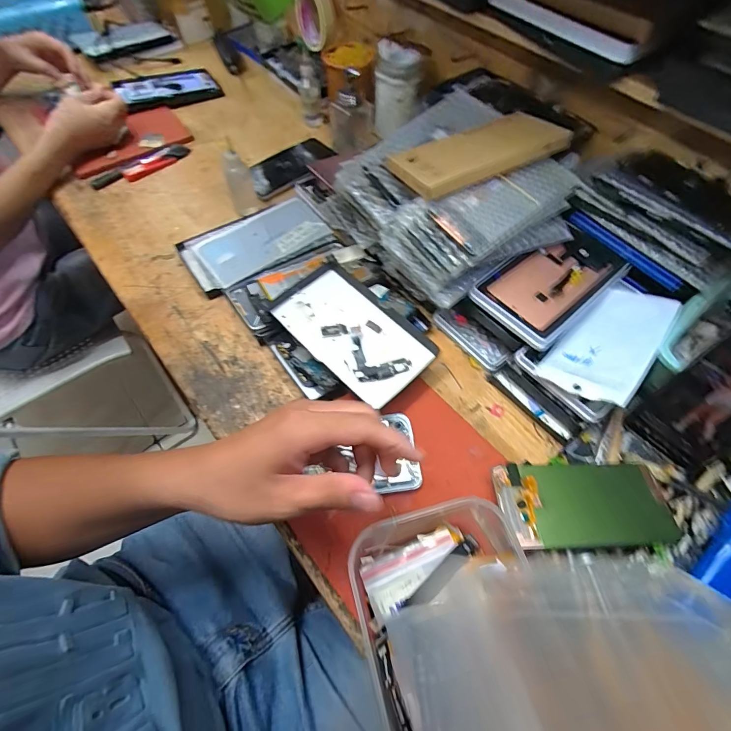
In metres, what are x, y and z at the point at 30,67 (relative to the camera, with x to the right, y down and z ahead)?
(-0.566, -0.503, 0.640)

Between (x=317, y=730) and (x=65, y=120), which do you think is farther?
(x=65, y=120)

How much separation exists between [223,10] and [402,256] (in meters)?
0.779

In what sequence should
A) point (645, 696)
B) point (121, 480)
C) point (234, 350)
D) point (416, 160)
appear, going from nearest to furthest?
point (121, 480)
point (645, 696)
point (416, 160)
point (234, 350)

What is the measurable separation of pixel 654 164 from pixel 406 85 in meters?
0.366

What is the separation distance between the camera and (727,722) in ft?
0.940

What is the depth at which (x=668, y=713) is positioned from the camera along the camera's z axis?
293mm

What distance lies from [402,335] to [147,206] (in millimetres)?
437

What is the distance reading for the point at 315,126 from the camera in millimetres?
696

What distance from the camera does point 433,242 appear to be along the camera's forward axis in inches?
15.35

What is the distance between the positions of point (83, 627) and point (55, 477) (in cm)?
11.7

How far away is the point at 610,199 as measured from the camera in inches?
16.46

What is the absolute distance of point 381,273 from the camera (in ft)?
1.610

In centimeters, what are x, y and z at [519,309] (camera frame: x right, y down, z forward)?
(16.4, -6.0, 40.4)

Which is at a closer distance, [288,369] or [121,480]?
[121,480]

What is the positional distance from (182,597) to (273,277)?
0.384m

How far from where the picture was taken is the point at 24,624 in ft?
0.841

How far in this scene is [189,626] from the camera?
1.331 feet

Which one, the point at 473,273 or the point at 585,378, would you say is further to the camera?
the point at 473,273

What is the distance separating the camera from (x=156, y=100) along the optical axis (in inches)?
26.53

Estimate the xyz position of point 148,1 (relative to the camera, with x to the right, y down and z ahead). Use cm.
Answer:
(-42.8, -71.8, 74.7)

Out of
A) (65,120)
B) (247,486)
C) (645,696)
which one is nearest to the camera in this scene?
(247,486)

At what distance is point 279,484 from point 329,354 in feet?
0.661
